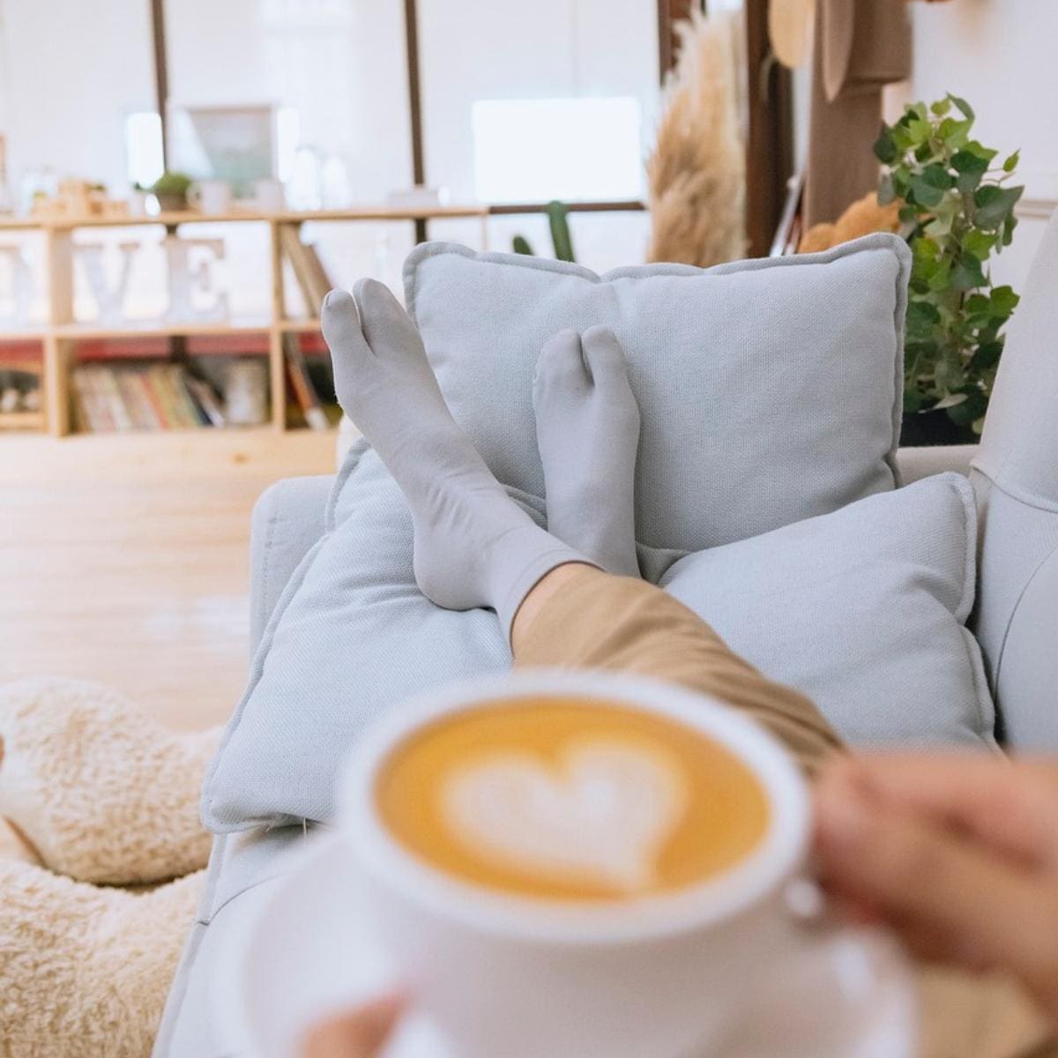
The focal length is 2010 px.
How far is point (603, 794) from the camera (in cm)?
70.0
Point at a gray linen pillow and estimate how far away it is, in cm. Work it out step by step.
Location: (757, 596)
Edge pixels: (249, 681), (969, 596)
Size in pixels = sqrt((969 - 249)^2 + (681 - 596)^2) = 725 px
Real size: about 42.8 cm
Depth = focal length * real size / size in pixels = 2010 * 42.8 / 725 = 118.7 cm
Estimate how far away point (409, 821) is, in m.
0.690
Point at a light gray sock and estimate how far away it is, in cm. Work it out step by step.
Location: (434, 460)
Edge pixels: (339, 292), (513, 619)
Size in pixels = sqrt((513 - 339)^2 + (619 - 292)^2) = 370 px
Real size: about 24.2 cm
Depth = focal length * real size / size in pixels = 2010 * 24.2 / 370 = 131.5 cm
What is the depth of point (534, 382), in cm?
137.0
